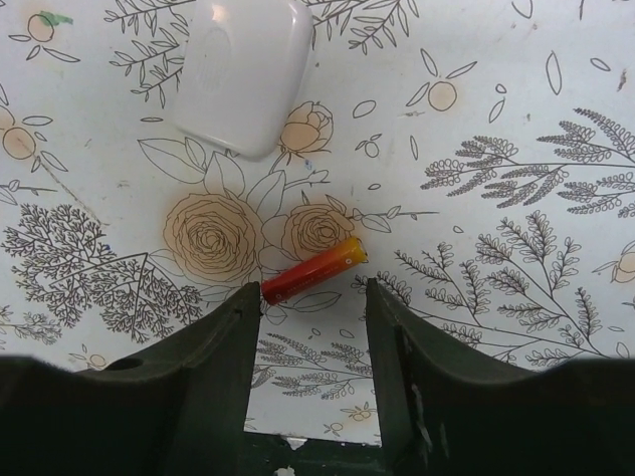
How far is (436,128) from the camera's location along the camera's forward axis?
13.3cm

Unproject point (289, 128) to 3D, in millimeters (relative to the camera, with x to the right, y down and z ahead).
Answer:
(-9, -38, 136)

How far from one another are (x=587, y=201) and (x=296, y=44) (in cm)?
11.5

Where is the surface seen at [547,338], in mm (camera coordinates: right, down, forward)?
(98, 43, 166)

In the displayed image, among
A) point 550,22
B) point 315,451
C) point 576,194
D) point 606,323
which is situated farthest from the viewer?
point 315,451

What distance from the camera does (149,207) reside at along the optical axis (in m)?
0.151

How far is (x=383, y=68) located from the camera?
12.6cm

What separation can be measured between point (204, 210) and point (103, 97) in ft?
0.167

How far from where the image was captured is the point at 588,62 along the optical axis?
12.2 centimetres

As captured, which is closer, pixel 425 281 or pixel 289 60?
pixel 289 60

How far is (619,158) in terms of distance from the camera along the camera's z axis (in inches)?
5.27

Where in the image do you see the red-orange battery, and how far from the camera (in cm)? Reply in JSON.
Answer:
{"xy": [311, 271], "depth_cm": 14.9}

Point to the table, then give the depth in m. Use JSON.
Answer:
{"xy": [517, 87], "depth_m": 0.126}

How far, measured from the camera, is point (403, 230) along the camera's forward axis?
149mm

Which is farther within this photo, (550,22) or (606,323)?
(606,323)

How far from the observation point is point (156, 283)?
0.165 metres

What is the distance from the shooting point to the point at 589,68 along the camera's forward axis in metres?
0.123

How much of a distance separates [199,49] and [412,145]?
3.02 inches

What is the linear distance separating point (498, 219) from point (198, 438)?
0.404 ft
